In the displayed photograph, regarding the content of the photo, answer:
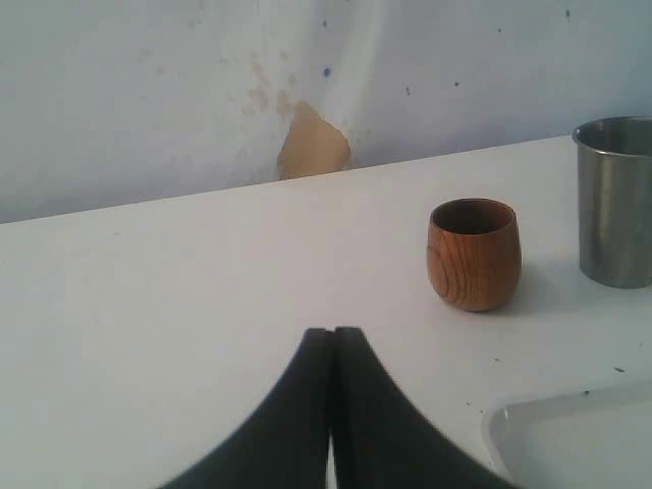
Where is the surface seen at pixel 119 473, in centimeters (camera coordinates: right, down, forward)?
(-13.2, 16.2, 32.6)

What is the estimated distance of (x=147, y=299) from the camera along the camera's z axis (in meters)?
0.50

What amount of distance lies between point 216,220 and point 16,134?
32.4 centimetres

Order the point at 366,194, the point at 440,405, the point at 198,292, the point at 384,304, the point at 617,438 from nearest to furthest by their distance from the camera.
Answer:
the point at 617,438, the point at 440,405, the point at 384,304, the point at 198,292, the point at 366,194

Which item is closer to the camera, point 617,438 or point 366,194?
point 617,438

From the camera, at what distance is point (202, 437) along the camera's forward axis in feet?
1.12

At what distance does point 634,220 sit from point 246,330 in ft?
1.04

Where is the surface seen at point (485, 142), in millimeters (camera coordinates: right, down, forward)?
(245, -121, 764)

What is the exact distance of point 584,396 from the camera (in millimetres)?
318

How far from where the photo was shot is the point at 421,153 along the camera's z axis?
76.5cm

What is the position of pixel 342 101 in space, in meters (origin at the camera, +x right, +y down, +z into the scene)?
(0.027, -0.173, 0.722)

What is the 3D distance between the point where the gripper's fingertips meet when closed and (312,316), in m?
0.33

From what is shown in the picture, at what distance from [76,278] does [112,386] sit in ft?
0.68

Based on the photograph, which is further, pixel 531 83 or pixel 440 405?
pixel 531 83

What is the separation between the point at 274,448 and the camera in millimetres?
69

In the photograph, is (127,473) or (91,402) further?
(91,402)

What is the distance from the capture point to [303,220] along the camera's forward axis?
61.1 centimetres

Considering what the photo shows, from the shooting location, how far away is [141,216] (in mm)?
689

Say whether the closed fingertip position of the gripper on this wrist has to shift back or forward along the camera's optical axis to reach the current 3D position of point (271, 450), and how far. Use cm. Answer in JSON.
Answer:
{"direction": "back", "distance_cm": 5.2}

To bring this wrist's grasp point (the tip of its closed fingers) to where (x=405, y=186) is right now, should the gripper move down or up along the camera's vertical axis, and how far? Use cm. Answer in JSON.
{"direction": "up", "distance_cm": 7.8}

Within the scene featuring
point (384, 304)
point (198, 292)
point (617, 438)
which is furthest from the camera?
point (198, 292)

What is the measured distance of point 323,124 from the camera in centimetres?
73.6

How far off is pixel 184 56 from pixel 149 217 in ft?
0.73

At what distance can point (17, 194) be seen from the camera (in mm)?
754

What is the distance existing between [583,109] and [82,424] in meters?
0.74

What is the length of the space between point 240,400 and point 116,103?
502 millimetres

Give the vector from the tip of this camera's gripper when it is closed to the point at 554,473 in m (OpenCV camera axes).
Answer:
(0.126, 0.108, 0.162)
